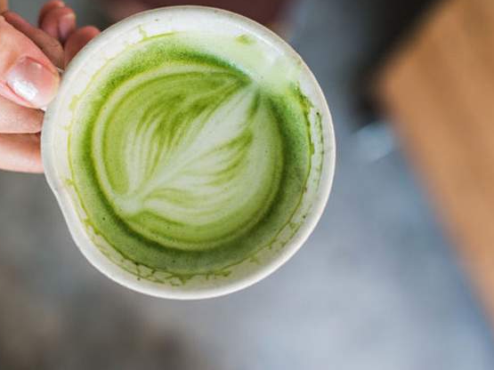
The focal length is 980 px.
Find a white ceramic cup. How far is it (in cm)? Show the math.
Location: (118, 45)
Edges: (78, 53), (297, 248)
Apparent size = sqrt((297 - 78)^2 + (248 - 53)^2) = 293 px
Actual size ≈ 9.8 cm
Distance from the camera = focal length * actual size / apparent size = 980 * 9.8 / 293 = 32.8 cm
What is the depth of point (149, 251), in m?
0.338
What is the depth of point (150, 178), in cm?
34.7
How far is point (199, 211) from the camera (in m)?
0.342
